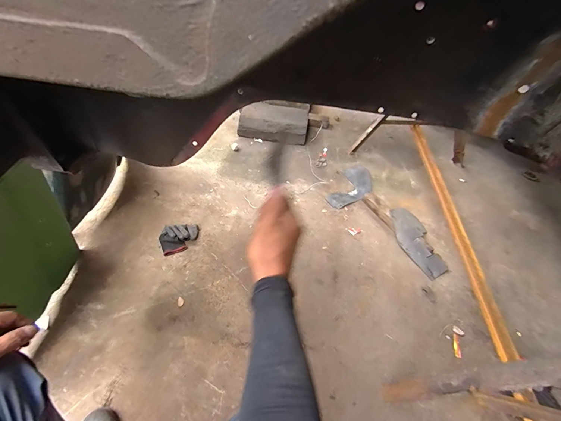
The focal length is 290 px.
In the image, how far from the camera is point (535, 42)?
10.07 inches

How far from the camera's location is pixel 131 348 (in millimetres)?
772

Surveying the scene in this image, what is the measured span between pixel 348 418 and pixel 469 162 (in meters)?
1.301

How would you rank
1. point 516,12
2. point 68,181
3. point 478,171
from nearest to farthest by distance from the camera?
point 516,12 < point 68,181 < point 478,171

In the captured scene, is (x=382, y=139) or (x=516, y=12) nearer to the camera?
(x=516, y=12)

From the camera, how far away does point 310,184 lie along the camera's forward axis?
1286 millimetres

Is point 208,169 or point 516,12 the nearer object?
point 516,12

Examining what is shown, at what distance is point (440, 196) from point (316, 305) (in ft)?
1.941

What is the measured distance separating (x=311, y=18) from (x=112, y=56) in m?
0.072

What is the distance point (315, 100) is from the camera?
364 millimetres

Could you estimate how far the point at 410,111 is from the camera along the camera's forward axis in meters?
0.358

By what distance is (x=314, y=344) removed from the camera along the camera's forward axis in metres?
0.837

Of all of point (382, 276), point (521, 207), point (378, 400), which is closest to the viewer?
point (378, 400)

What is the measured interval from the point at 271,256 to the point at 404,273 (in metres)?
0.815

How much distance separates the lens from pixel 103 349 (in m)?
0.764

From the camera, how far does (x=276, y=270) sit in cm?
35.6

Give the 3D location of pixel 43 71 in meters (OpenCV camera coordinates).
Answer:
(-0.093, -0.054, 0.113)

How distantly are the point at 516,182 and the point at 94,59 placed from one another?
168.9 centimetres

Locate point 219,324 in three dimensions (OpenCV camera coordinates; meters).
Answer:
(-0.179, 0.332, 0.845)

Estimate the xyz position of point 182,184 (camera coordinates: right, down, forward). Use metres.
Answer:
(-0.407, -0.108, 1.208)

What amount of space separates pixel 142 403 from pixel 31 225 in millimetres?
495

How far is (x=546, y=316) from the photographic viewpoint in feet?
2.956

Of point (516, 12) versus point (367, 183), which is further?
point (367, 183)
